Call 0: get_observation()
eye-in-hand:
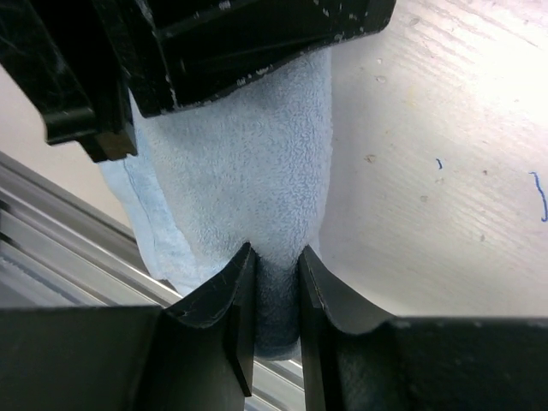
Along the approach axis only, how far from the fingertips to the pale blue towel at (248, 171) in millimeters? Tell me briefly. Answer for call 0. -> 9 millimeters or so.
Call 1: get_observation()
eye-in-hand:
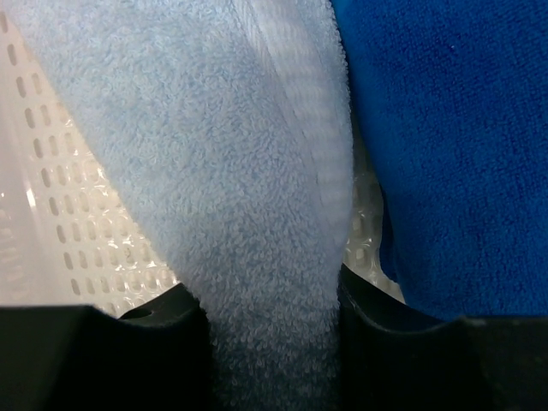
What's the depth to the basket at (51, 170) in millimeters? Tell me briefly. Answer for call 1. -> I'd say 177 millimeters.
